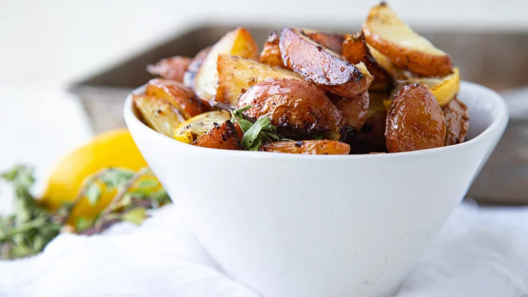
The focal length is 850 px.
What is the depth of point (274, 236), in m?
0.343
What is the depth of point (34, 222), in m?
0.461
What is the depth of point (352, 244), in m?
0.344
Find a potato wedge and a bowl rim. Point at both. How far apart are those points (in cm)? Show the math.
Potato wedge: at (292, 106), depth ~ 32.8 cm
Bowl rim: at (491, 129), depth ~ 34.3 cm
Gap in the image plane ~ 8.1 cm
Depth gap = 34.3 - 32.8 = 1.5 cm
Distance = sqrt(gap in the image plane**2 + depth gap**2) = sqrt(8.1**2 + 1.5**2) = 8.2 cm
